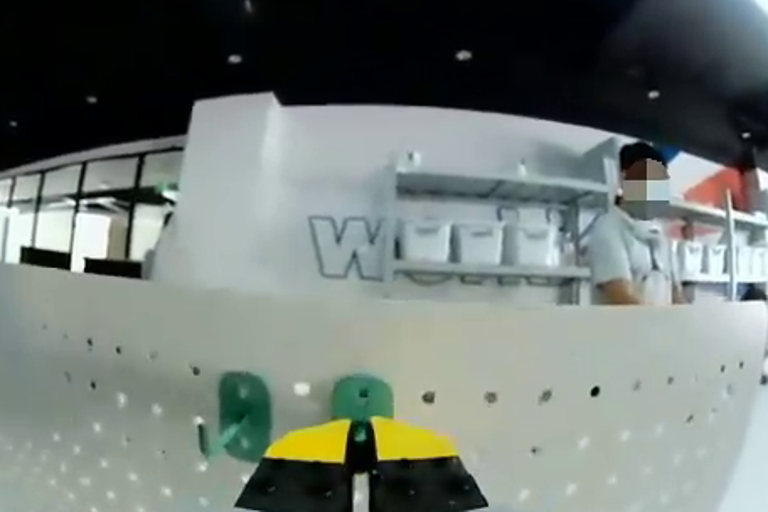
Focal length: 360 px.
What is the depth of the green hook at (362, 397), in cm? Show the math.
Actual size: about 2.4 cm
Opposite edges: (332, 397), (393, 397)
Size in pixels = 393 - 332 = 61 px
Depth = focal length * actual size / size in pixels = 360 * 2.4 / 61 = 14.2 cm
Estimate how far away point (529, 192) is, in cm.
229.1
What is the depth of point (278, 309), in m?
0.144
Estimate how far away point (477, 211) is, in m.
2.583
